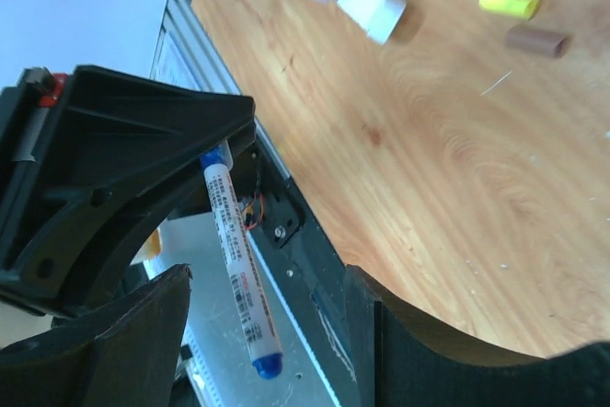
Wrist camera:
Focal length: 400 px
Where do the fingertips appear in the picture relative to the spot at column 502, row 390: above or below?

Above

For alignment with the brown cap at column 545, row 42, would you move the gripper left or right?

Right

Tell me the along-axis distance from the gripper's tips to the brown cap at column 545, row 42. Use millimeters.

144mm

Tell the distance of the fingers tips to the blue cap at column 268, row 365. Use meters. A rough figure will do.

0.03m

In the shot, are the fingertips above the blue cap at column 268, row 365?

Yes

